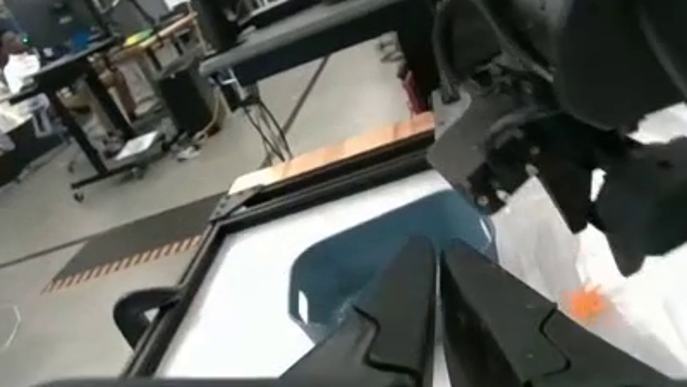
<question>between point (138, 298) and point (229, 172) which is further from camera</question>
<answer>point (229, 172)</answer>
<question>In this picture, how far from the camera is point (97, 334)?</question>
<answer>243.2 cm</answer>
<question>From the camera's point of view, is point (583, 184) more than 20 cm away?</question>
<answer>yep</answer>
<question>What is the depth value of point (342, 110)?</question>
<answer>357.1 cm</answer>
